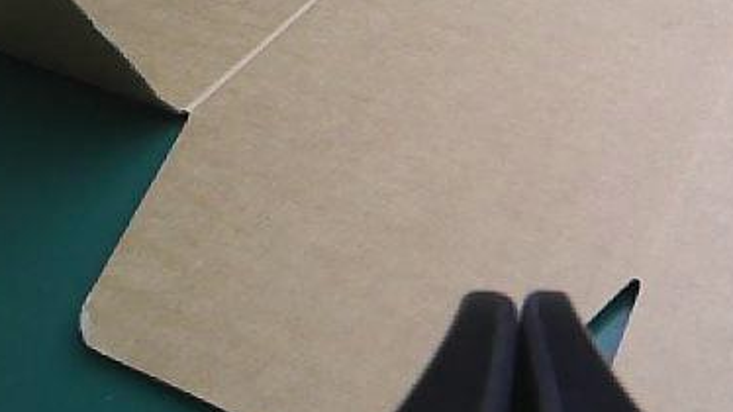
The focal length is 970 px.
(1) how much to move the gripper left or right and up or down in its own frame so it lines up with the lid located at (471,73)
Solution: 0.7 in to the left, then 2.3 in down
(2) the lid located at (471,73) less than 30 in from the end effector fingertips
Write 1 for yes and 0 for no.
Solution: 1
